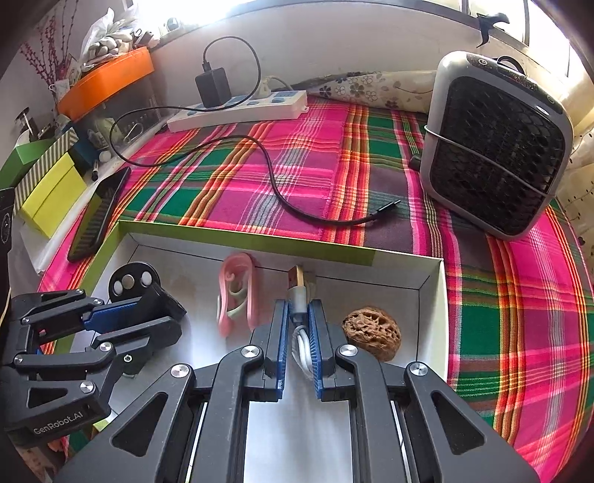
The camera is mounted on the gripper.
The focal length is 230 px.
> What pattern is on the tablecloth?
multicoloured plaid
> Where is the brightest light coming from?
the window at the top
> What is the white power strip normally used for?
plugging in electrical devices
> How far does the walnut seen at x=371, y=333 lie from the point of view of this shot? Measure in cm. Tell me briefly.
It's about 9.5 cm away.
